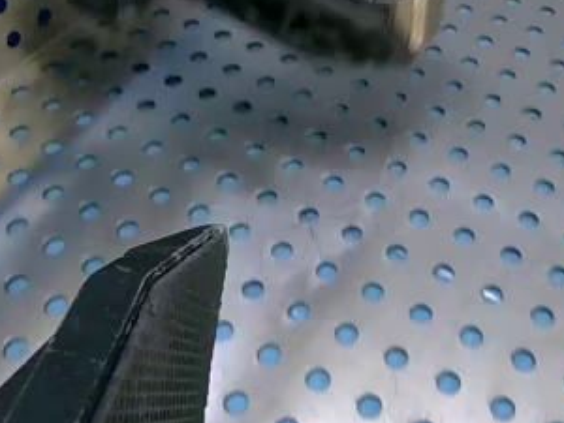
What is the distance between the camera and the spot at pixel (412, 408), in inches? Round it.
7 inches
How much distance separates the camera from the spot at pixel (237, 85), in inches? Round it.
11 inches
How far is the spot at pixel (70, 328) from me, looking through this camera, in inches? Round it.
3 inches
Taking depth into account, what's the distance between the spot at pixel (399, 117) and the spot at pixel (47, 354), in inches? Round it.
8 inches
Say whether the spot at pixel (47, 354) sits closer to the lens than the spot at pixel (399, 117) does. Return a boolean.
true
